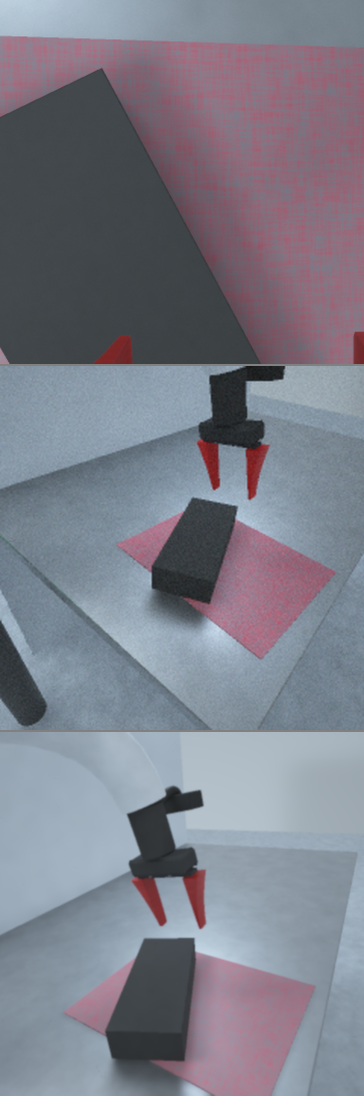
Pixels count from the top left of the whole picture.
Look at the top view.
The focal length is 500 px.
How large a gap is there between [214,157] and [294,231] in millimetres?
66

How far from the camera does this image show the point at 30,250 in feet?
0.783

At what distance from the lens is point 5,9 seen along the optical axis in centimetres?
29.2

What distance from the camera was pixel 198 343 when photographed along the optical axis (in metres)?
0.242

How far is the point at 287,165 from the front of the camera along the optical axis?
11.71 inches

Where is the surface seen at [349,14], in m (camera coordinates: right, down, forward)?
(0.104, -0.104, 0.301)

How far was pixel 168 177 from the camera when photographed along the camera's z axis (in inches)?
11.58

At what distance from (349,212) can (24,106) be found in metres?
0.193

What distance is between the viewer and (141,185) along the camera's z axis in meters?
0.241

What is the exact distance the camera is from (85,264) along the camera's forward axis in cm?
24.0

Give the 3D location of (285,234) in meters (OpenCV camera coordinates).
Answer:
(0.063, 0.032, 0.298)

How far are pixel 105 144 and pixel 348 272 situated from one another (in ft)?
0.551

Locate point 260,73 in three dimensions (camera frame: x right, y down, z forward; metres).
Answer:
(0.047, -0.065, 0.296)

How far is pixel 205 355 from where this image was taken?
243 millimetres

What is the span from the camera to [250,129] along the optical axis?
29.6 cm
